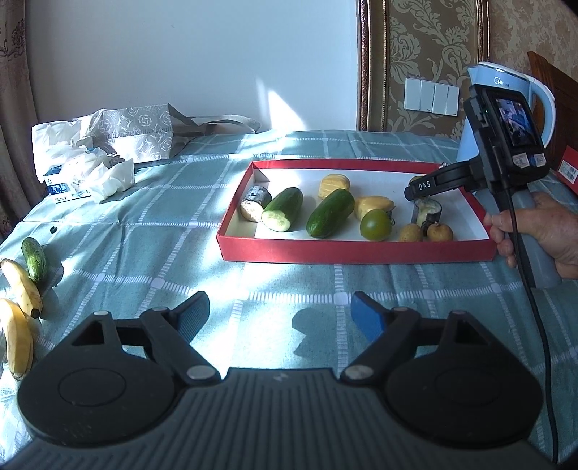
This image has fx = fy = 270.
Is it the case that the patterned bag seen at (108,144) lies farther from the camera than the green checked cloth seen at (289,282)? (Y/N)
Y.

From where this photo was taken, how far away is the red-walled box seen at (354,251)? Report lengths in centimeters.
Roughly 24.9 cm.

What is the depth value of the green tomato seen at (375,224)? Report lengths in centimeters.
Roughly 27.0 cm.

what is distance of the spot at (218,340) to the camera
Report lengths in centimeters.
Roughly 20.5 cm.

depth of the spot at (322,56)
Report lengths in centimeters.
Roughly 62.1 cm.

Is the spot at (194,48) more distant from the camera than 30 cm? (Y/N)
Y.

